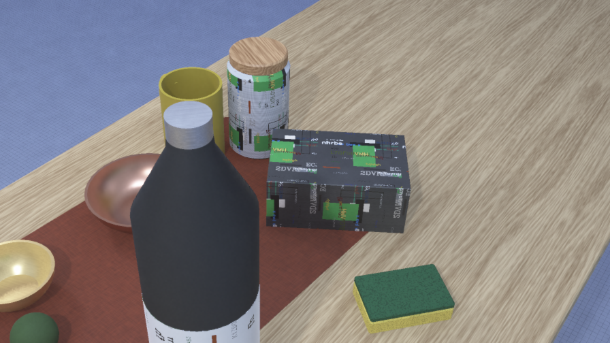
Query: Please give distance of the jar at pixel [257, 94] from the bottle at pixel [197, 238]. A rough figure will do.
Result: I get 0.41 m.
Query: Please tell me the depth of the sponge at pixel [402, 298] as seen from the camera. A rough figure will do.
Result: About 0.71 m.
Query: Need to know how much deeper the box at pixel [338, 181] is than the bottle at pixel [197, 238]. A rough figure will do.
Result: About 0.32 m further away.
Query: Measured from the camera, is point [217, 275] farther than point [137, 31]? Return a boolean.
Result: False
